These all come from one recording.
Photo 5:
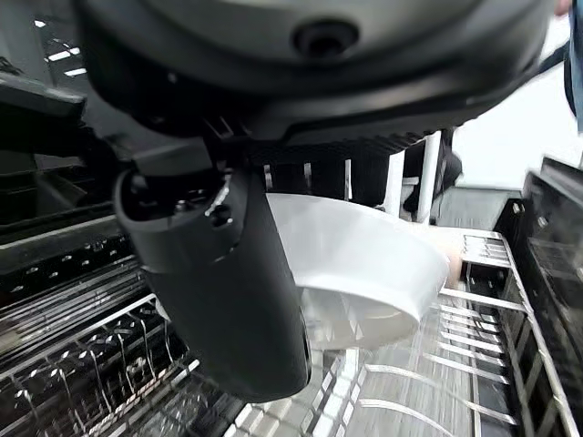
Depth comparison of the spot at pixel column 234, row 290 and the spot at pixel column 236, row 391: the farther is the spot at pixel column 236, row 391.
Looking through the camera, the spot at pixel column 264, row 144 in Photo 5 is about 6 cm away.
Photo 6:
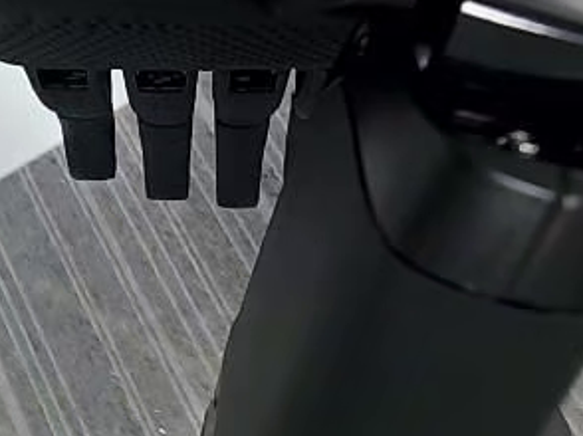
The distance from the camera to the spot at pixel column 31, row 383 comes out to 54 cm.
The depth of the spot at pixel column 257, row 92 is 12 cm.
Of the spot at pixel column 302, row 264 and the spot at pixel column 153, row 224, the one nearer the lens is the spot at pixel column 302, row 264.
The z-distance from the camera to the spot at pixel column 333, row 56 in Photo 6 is 8 cm.
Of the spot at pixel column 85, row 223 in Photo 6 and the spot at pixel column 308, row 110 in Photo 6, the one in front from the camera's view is the spot at pixel column 308, row 110 in Photo 6.
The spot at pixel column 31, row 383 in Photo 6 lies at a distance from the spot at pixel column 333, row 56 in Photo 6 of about 56 cm.
